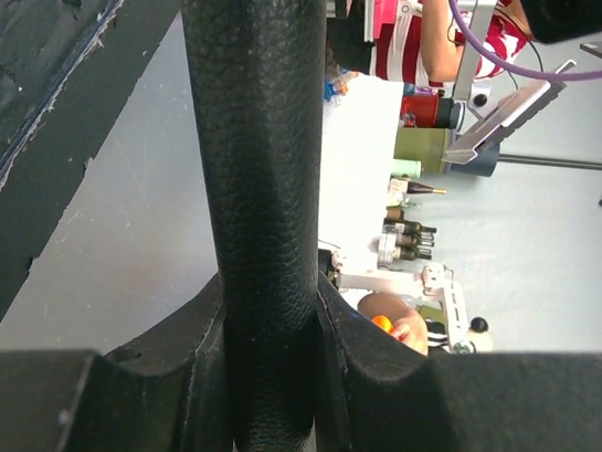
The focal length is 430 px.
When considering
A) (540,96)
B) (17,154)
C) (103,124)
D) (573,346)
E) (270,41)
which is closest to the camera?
(270,41)

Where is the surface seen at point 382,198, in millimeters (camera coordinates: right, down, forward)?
(453, -154, 2442)

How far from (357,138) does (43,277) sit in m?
2.42

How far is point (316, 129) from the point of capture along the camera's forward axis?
83 mm

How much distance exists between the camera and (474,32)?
72.3cm

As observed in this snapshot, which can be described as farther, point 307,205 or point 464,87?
point 464,87

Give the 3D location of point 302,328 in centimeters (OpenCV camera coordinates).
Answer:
(0.0, 2.3, 9.8)

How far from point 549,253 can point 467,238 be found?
0.44 metres

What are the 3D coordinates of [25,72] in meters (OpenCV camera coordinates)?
(-0.160, -0.089, 0.241)

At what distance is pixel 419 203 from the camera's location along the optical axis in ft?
8.47

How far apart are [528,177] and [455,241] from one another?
608 mm

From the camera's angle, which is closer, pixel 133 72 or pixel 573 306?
pixel 133 72

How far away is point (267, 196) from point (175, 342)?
3.2 centimetres

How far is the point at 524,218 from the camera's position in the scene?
253.5 centimetres

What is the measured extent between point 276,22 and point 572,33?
0.245 ft

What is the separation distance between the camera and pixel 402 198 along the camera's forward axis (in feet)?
8.30

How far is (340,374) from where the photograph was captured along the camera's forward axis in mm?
74

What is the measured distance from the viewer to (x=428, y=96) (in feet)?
8.98

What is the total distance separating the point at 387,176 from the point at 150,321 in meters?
2.19

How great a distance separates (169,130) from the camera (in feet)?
1.32

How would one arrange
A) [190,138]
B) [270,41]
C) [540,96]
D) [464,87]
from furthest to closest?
[464,87], [540,96], [190,138], [270,41]

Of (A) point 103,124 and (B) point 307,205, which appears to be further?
(A) point 103,124

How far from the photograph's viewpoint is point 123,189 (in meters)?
0.35
